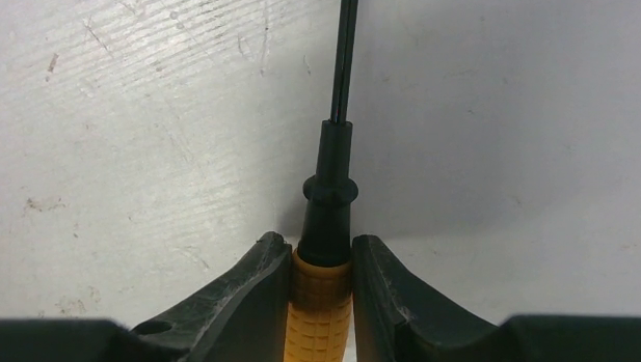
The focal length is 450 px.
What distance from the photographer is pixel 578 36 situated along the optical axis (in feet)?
0.417

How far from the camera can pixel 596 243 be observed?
155 millimetres

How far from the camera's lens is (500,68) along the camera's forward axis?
0.131 meters

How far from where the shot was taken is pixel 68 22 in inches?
5.07

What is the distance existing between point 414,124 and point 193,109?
68mm

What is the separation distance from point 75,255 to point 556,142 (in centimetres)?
16.8

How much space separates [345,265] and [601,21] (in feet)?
0.333

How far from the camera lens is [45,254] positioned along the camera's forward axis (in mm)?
162

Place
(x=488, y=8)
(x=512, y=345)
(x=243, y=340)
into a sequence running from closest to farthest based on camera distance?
(x=512, y=345)
(x=243, y=340)
(x=488, y=8)

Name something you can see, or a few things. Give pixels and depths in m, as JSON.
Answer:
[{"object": "screwdriver", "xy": [319, 337], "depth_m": 0.142}]

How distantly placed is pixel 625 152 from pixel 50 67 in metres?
0.180

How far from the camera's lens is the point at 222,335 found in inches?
2.63

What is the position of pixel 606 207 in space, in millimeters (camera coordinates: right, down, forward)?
(97, 9, 149)

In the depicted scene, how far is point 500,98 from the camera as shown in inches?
5.31

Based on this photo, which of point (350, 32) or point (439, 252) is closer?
point (350, 32)

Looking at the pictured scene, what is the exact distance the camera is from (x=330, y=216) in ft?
0.434

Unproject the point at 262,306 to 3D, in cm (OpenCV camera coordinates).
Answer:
(-1.1, 2.5, 8.9)

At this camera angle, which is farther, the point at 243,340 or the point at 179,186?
the point at 179,186
